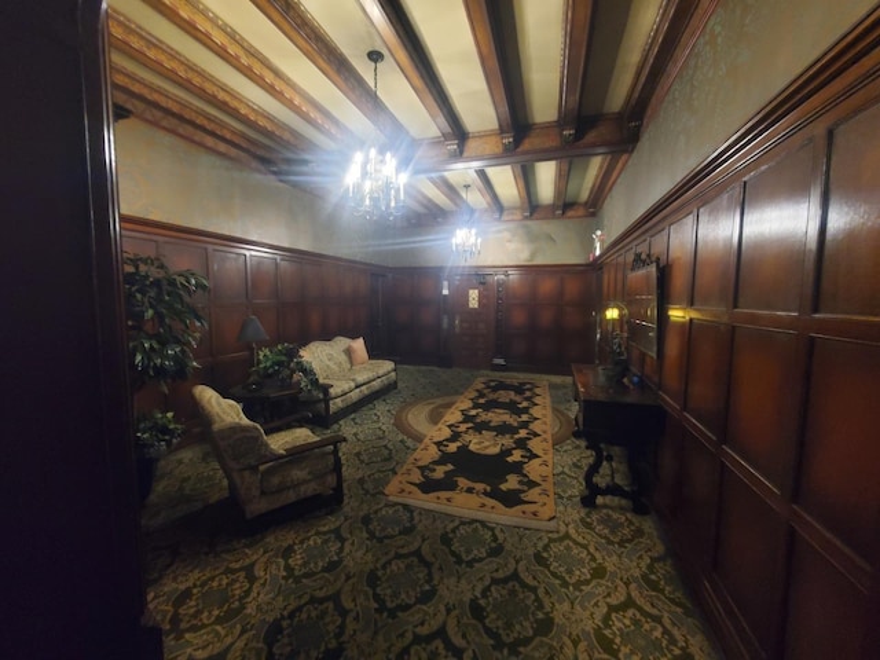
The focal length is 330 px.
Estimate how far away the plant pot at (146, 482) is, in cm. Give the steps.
Opposite edges: (148, 456), (141, 503)
Real span ≈ 34.3 cm
Apparent span = √((148 - 141)² + (503 - 456)²) = 48 px
Depth = focal length · real span / apparent span = 330 · 34.3 / 48 = 235.8 cm
